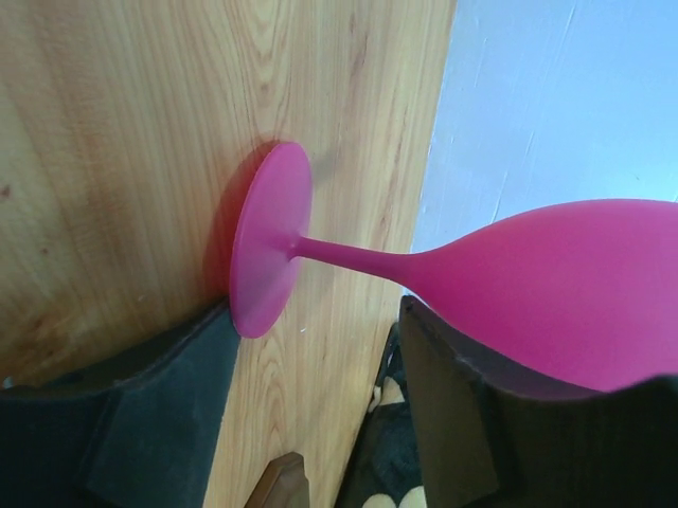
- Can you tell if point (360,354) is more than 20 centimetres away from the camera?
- Yes
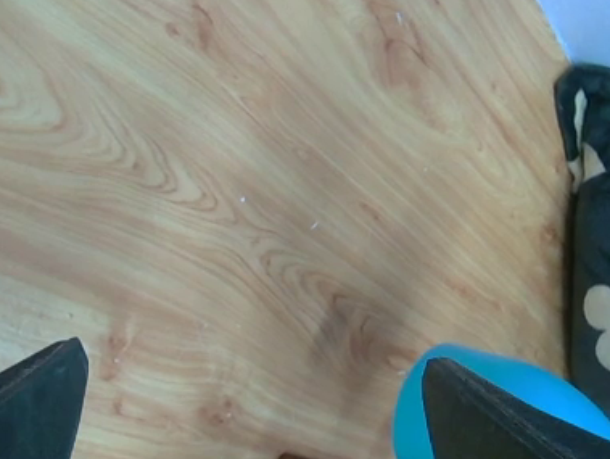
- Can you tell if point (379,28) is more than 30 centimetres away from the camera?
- Yes
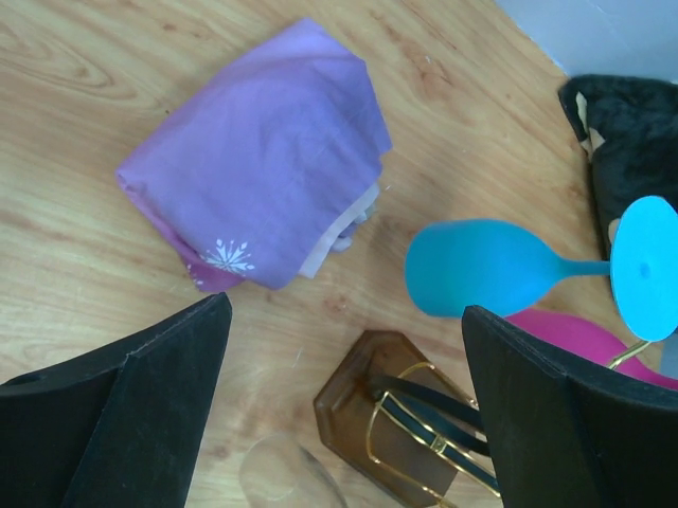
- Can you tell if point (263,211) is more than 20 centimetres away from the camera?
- Yes
